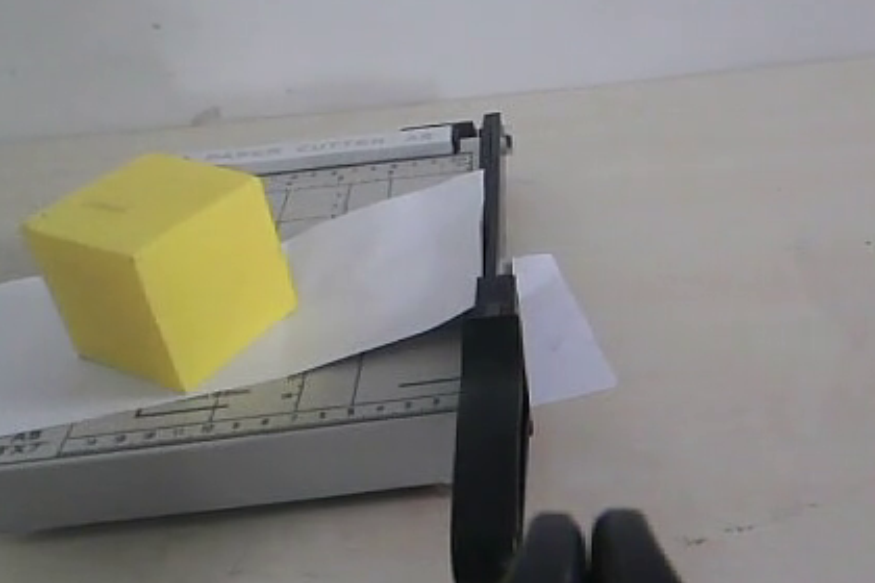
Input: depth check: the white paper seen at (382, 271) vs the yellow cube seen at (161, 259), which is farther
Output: The white paper
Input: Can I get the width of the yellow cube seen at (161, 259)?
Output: ~8.5cm
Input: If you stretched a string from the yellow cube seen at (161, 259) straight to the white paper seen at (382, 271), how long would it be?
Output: ~9.8cm
